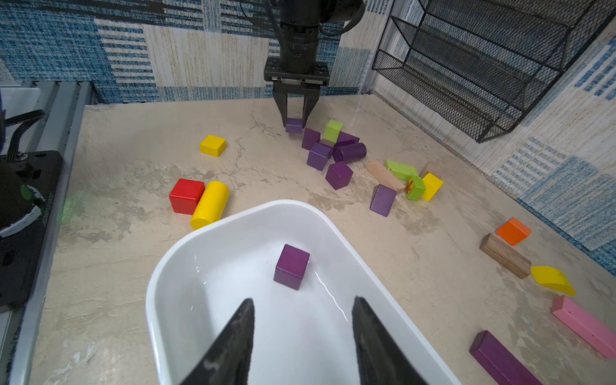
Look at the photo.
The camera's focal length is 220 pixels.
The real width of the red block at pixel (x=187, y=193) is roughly 0.03 meters.
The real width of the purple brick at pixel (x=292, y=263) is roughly 0.03 meters.
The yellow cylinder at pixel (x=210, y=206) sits 0.25 meters from the camera.
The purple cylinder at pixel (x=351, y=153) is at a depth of 0.40 meters.
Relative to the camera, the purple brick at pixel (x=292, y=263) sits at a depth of 0.22 meters.
